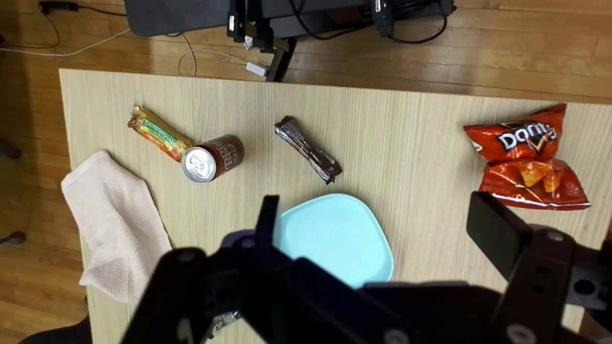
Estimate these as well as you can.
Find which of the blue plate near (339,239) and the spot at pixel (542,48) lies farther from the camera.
spot at pixel (542,48)
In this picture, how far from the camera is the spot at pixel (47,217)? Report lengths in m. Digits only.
1.68
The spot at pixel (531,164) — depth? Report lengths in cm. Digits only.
44
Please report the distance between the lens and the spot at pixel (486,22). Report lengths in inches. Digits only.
43
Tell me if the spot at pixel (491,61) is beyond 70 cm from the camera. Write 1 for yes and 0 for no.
1
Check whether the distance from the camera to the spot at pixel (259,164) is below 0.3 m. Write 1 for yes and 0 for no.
0
